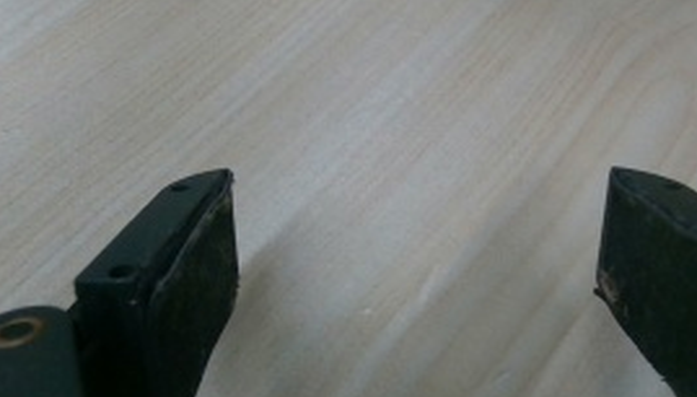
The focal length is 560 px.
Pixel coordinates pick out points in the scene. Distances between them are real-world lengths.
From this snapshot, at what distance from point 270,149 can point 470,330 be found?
2.26 inches

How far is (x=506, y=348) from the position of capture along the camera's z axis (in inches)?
4.30

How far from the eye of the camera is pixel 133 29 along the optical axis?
14.0 cm

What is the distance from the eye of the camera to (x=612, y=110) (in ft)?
0.426

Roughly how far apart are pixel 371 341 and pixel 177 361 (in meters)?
0.046

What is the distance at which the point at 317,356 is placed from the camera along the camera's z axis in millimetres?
109

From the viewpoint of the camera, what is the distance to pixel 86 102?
132mm

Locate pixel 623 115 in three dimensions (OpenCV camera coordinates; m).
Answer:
(0.065, -0.020, 0.129)

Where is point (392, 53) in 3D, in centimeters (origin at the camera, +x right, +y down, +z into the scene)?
(1.1, -3.6, 13.7)

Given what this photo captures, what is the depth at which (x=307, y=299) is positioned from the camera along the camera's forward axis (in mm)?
114

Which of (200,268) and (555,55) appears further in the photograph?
(555,55)

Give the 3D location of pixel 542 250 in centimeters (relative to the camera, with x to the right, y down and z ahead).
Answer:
(4.1, 1.1, 11.7)

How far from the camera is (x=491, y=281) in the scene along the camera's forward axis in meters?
0.114

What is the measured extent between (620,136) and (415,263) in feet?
0.189

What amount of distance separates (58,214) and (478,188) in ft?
0.293

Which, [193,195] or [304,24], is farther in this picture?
[304,24]

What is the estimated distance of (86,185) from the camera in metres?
0.124

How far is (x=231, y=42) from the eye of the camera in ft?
0.453

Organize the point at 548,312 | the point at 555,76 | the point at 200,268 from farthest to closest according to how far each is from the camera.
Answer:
the point at 555,76, the point at 548,312, the point at 200,268

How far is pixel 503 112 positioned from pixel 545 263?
3.7cm

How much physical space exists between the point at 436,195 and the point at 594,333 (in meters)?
0.042

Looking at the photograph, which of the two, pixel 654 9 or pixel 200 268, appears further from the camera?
pixel 654 9

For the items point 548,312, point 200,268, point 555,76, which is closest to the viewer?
point 200,268
